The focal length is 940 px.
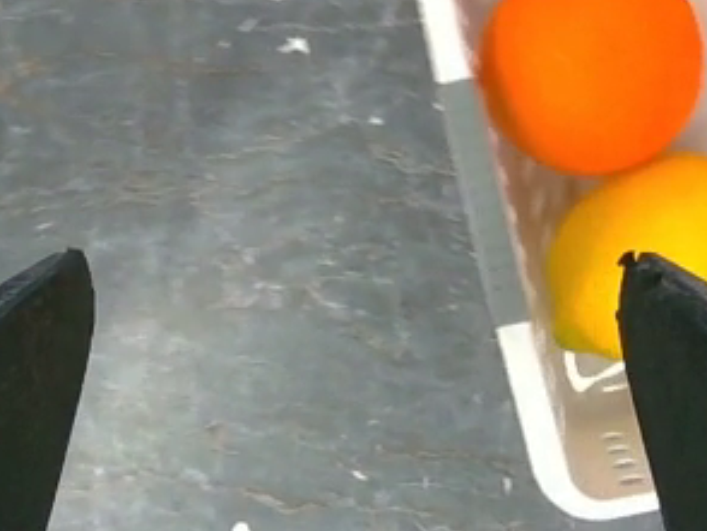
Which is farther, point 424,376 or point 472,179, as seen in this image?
point 424,376

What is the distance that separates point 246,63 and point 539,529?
0.734 ft

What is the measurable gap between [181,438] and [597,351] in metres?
0.178

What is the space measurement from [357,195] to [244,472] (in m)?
0.124

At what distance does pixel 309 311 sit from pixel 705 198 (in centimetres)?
16.4

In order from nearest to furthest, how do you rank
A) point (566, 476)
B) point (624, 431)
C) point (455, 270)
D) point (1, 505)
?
1. point (1, 505)
2. point (566, 476)
3. point (624, 431)
4. point (455, 270)

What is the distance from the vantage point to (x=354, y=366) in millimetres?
391

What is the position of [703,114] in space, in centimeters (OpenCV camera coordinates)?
(13.8, -6.0, 36.3)

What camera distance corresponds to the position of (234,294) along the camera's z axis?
0.397 m

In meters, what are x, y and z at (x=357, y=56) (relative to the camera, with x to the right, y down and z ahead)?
(0.002, -0.087, 0.383)

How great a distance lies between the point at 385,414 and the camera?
39.1 centimetres

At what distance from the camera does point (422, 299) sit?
0.386 metres

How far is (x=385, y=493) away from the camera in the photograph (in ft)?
1.289

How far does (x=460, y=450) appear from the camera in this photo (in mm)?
387

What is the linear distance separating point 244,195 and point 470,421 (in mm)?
130

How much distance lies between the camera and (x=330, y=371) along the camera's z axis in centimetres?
39.3

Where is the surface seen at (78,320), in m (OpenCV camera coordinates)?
(-0.042, 0.008, 0.147)

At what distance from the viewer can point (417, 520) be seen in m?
0.392

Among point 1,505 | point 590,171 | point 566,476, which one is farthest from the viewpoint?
point 590,171

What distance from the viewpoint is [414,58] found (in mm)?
380

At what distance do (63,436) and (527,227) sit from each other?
0.257 m

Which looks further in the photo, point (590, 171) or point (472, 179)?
point (590, 171)

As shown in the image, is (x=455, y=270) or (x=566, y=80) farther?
(x=455, y=270)
